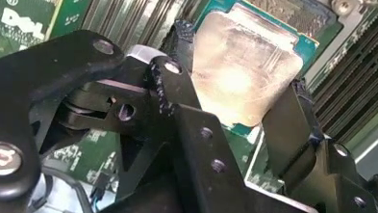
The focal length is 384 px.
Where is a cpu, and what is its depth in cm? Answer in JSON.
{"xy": [236, 63], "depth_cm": 14.3}
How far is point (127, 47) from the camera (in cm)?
18.9
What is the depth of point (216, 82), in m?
0.147
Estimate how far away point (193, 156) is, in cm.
7.8
